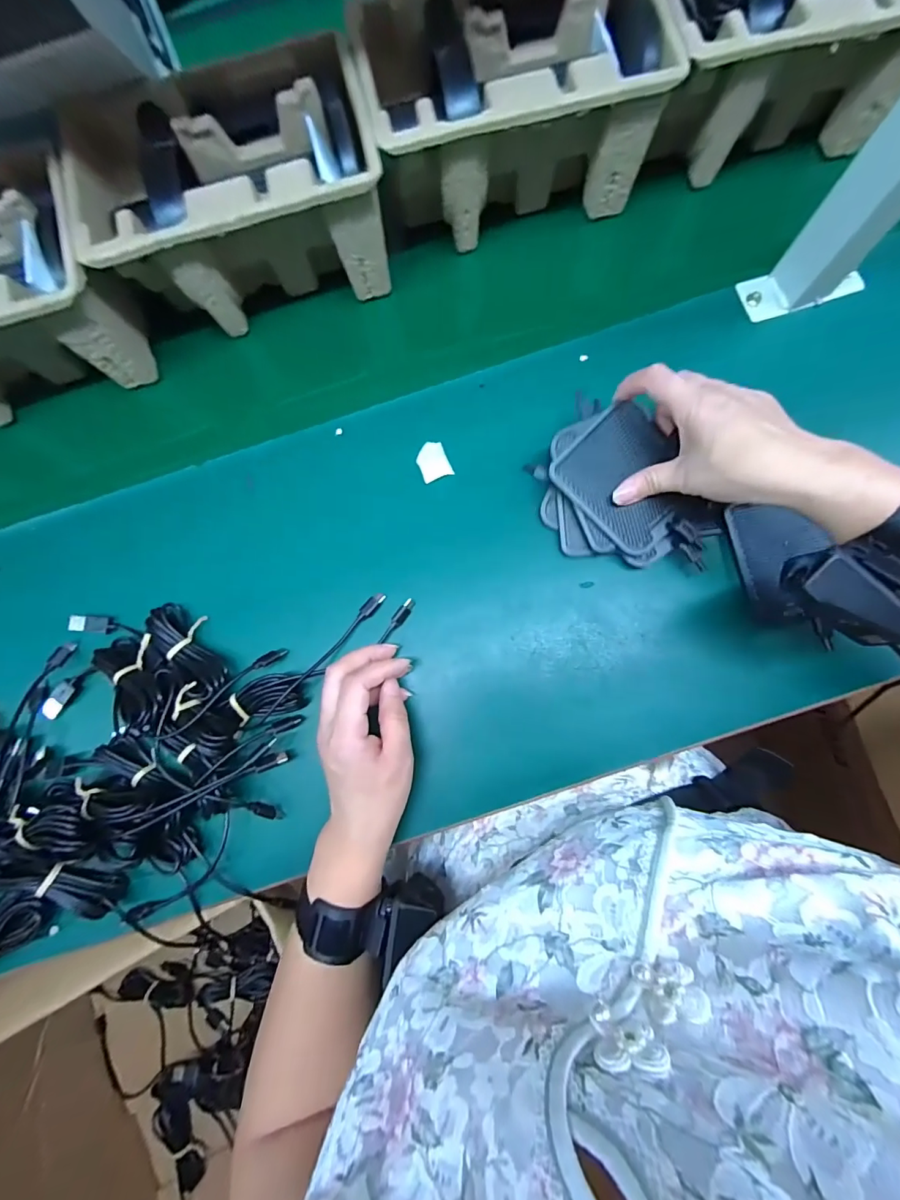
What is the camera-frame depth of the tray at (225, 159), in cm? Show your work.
Opposite edges: (72, 241), (379, 155)
True size across the view: about 26.4 cm
Size in the image = sqrt((379 - 72)^2 + (241 - 155)^2) = 319 px
Focal length: about 450 px
Depth = focal length * true size / size in the image = 450 * 26.4 / 319 = 37.2 cm
